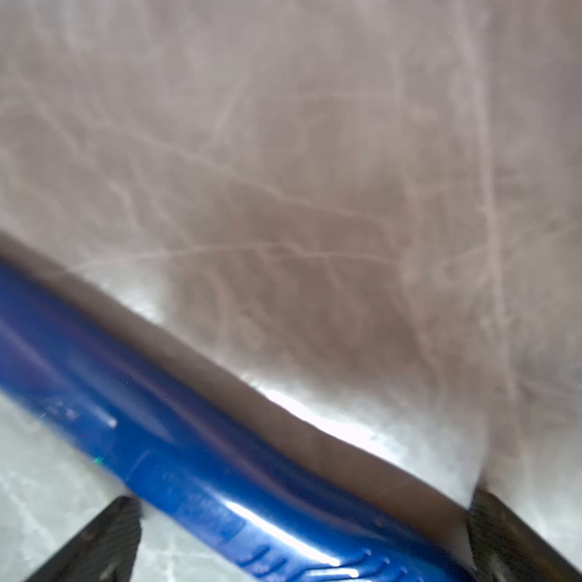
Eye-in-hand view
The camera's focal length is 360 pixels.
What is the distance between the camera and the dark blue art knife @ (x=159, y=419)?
approx. 7.7 centimeters
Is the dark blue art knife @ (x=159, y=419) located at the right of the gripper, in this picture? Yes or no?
no
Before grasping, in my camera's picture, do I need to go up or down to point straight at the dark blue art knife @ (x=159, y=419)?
up
